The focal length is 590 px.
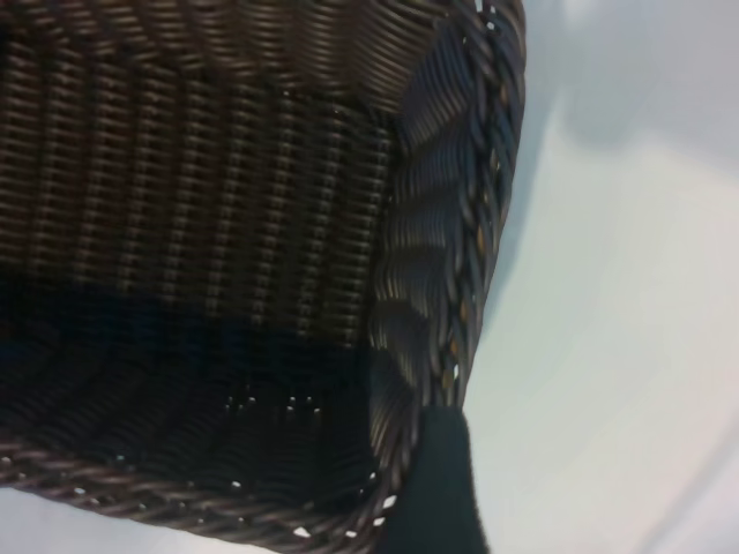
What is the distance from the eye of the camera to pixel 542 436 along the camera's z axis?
0.904ft

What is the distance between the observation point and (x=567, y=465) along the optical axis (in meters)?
0.275

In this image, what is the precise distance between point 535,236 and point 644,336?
0.067 m

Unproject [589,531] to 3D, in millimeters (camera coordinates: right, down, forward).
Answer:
(99, 123, 275)

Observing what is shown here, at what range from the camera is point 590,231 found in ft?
0.896

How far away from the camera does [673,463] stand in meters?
0.274

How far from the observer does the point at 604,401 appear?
27.4 centimetres

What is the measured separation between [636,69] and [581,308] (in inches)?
4.38

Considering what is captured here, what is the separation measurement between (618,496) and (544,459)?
0.037m

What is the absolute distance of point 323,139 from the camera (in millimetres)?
229

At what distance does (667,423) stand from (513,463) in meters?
0.072

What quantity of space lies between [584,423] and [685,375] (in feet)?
0.163

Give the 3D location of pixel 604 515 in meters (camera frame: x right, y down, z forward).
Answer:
(0.106, 0.115, 0.275)

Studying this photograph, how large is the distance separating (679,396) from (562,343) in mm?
57

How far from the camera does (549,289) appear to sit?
0.275 meters

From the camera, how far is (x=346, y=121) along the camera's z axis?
230mm

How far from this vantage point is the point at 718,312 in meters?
0.270

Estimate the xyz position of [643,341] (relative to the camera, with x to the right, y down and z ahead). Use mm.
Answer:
(123, 35, 272)
